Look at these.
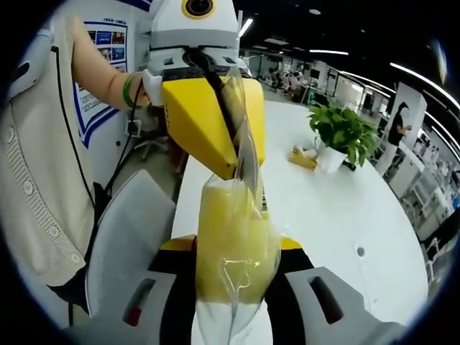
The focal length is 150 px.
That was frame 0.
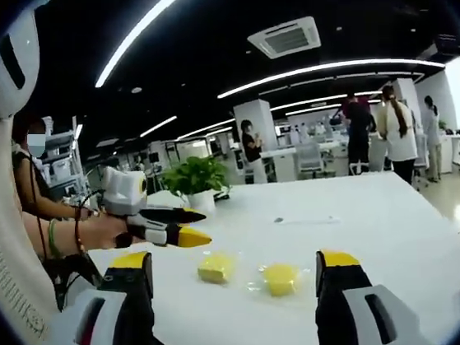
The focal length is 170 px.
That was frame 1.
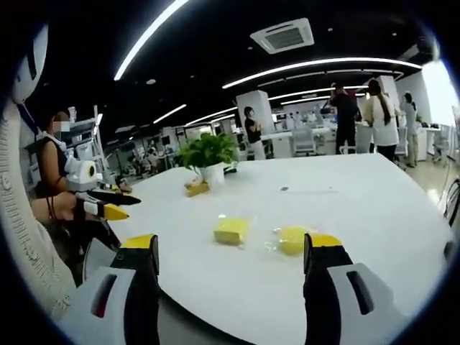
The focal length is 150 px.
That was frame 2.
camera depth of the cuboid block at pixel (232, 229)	1.3 ft
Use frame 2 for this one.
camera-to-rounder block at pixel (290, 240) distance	1.0 ft
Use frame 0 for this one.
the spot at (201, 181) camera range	1.8 ft
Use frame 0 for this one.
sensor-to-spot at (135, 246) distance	0.9 ft
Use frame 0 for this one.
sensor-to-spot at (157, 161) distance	6.0 ft
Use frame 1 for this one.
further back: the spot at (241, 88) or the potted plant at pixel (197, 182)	the spot at (241, 88)
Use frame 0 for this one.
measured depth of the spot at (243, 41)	13.8 ft
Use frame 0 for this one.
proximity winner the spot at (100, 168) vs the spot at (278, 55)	the spot at (100, 168)
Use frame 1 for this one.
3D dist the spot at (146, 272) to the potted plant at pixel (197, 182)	2.6 ft
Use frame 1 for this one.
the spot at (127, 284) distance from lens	0.2 ft
